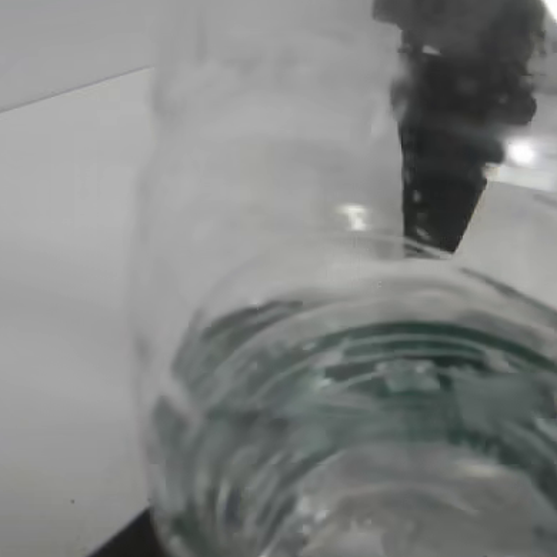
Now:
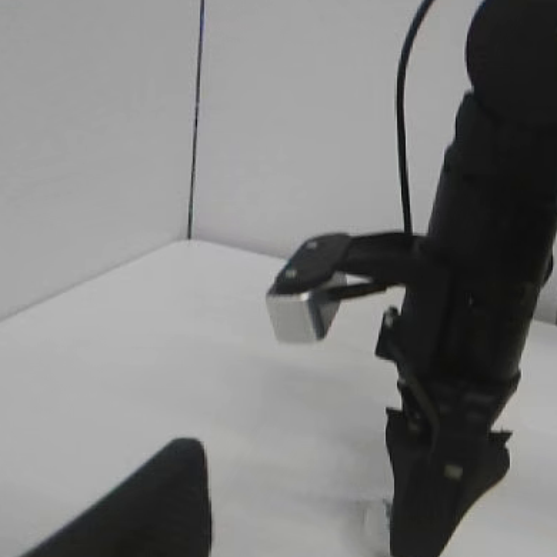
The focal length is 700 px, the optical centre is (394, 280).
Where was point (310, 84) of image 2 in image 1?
out of view
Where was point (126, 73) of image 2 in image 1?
out of view
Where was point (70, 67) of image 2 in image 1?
out of view
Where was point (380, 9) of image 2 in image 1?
out of view
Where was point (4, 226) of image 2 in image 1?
out of view
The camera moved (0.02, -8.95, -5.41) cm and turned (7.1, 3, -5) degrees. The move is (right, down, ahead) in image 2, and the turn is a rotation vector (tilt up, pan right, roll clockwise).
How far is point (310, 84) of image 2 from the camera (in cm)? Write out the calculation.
Match in image 1: out of view, so can't triangulate
Estimated depth ≈ 67.3 cm
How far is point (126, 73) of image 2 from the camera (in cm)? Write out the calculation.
Match in image 1: out of view, so can't triangulate
Estimated depth ≈ 57.9 cm
